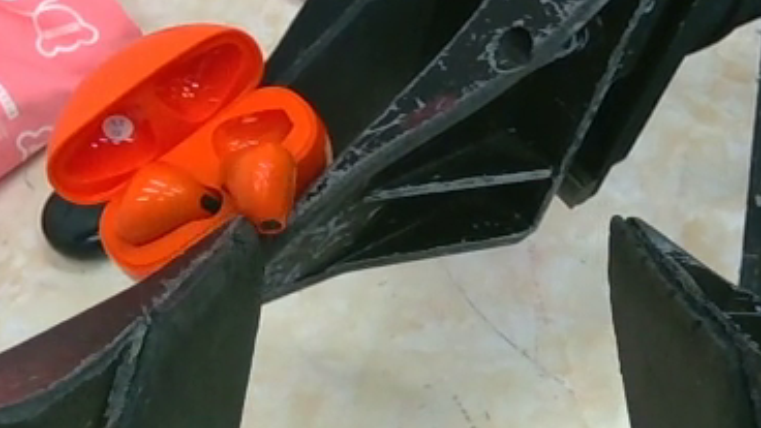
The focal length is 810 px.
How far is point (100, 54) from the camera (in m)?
0.440
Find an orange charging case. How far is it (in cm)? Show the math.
Position in the image: (178, 102)
Edge pixels: (104, 210), (260, 80)
Span in pixels = √((260 - 104)² + (210 - 80)²) = 203 px
True span ≈ 4.0 cm
Distance from the camera = focal length × true span / span in pixels = 810 × 4.0 / 203 = 16.0 cm
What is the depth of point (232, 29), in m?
0.158
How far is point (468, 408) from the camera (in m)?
0.335
